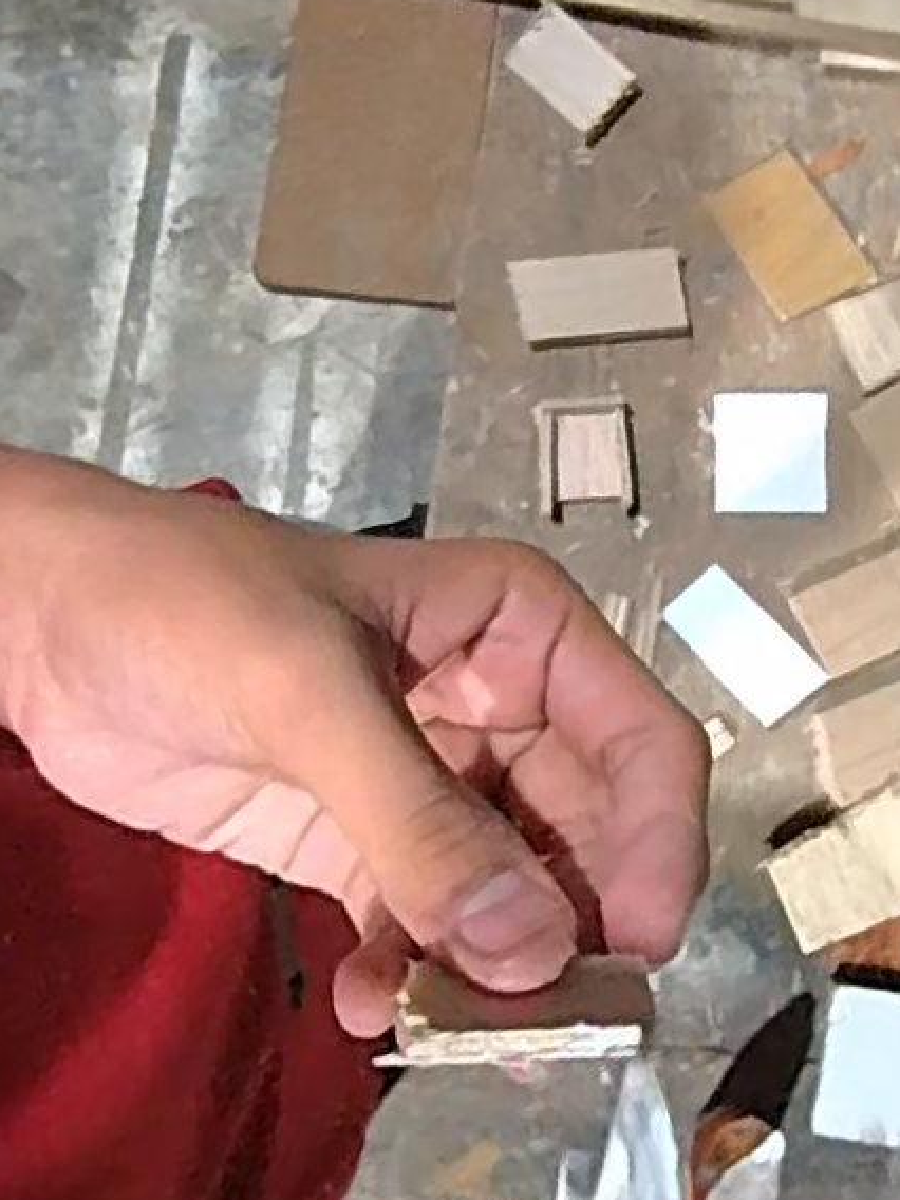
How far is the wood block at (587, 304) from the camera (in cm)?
73.7
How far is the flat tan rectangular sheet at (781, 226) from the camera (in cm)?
74.6
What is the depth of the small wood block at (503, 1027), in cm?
17.2
